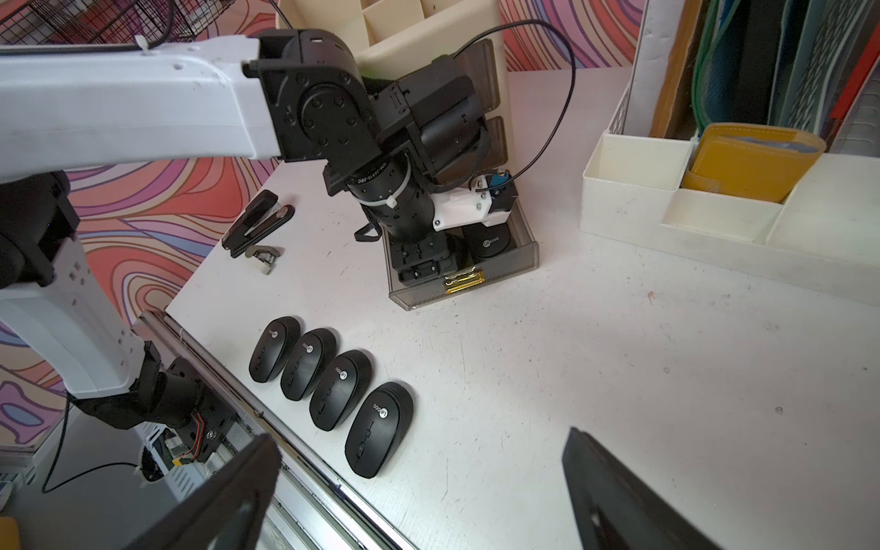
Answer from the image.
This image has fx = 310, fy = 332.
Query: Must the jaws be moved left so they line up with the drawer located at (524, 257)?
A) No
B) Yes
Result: A
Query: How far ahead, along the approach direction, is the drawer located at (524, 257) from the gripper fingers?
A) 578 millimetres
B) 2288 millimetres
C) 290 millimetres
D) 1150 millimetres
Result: C
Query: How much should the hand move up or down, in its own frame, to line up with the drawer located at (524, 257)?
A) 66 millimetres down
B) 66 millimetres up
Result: A
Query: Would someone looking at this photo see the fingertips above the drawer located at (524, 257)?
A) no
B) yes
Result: A
